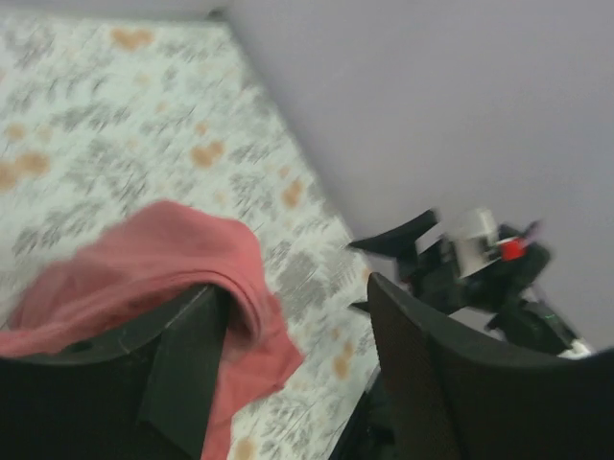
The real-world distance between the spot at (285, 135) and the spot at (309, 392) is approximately 47.6 cm.
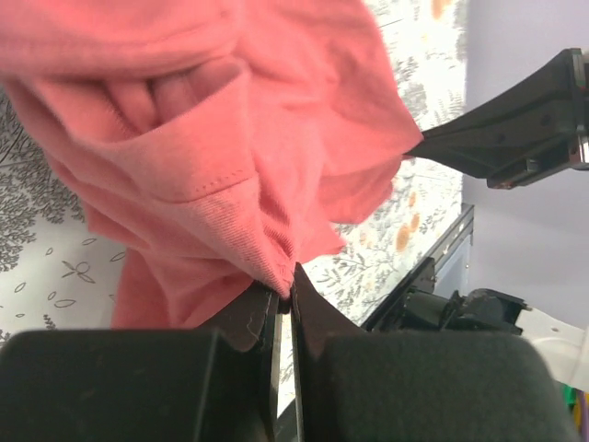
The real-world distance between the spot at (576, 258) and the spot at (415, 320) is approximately 35.1 cm.
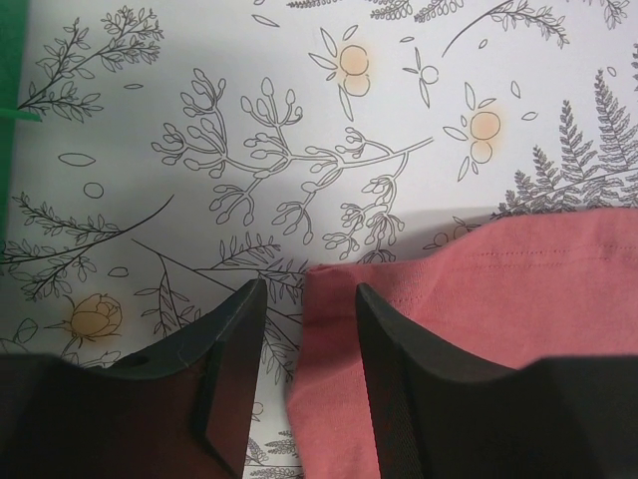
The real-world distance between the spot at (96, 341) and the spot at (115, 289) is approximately 2.2 cm.
